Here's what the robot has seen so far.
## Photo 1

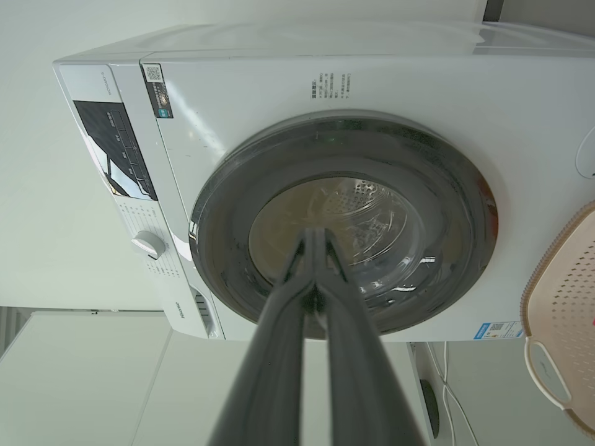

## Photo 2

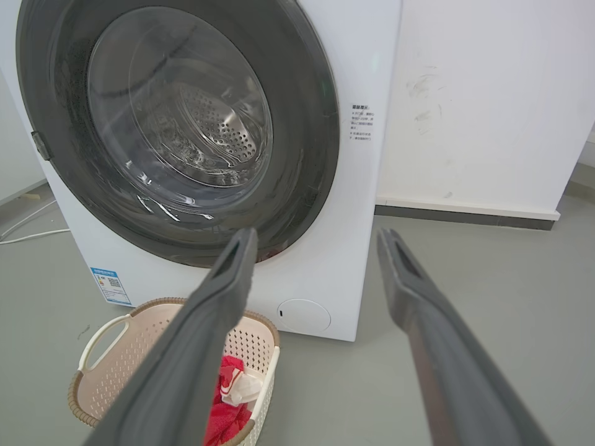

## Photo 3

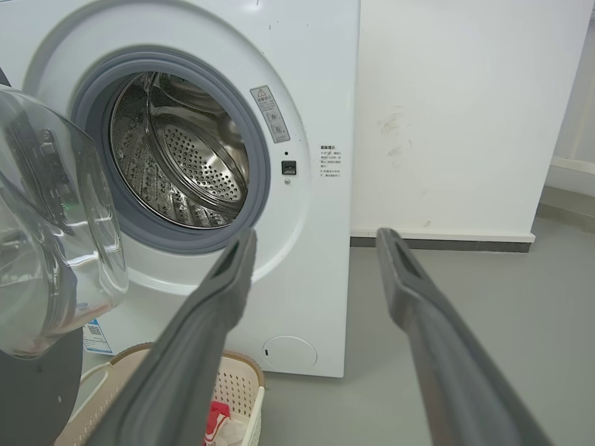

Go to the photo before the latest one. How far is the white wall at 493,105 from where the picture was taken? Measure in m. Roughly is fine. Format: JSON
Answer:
{"estimate_m": 0.88}
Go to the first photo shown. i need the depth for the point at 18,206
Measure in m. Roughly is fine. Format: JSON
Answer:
{"estimate_m": 1.17}
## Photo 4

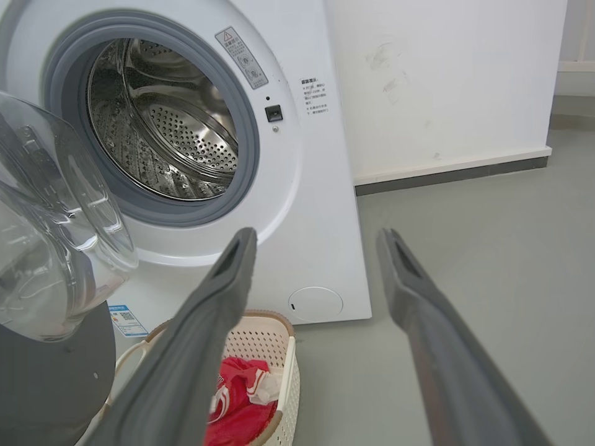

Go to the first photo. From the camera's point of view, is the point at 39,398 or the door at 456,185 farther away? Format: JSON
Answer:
{"estimate": "point at 39,398"}
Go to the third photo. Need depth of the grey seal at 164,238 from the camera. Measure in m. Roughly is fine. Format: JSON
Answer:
{"estimate_m": 0.58}
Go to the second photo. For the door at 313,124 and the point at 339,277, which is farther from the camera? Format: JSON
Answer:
{"estimate": "point at 339,277"}
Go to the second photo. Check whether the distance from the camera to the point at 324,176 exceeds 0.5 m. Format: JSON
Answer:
{"estimate": false}
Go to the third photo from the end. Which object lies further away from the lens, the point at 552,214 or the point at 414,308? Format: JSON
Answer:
{"estimate": "point at 552,214"}
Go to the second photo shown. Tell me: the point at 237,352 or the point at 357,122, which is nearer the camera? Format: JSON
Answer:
{"estimate": "point at 357,122"}
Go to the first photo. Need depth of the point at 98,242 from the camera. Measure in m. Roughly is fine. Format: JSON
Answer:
{"estimate_m": 1.27}
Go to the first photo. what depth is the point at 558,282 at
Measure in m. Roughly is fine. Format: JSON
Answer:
{"estimate_m": 0.49}
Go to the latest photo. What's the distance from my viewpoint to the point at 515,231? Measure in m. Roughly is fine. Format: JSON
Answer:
{"estimate_m": 0.81}
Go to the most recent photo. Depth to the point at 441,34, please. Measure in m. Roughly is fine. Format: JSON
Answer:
{"estimate_m": 0.84}
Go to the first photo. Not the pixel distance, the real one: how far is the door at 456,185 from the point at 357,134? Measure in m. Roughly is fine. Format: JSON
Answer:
{"estimate_m": 0.16}
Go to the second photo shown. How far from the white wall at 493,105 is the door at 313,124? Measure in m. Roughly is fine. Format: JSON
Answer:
{"estimate_m": 0.78}
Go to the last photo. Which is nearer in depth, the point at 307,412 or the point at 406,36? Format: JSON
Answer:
{"estimate": "point at 307,412"}
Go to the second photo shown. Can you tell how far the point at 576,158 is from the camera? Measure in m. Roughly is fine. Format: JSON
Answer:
{"estimate_m": 0.91}
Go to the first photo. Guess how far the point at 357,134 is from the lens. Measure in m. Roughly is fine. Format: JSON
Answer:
{"estimate_m": 0.36}
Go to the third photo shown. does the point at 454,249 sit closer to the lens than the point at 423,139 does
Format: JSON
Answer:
{"estimate": false}
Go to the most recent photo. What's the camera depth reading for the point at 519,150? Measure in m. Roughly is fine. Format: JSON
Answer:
{"estimate_m": 1.00}
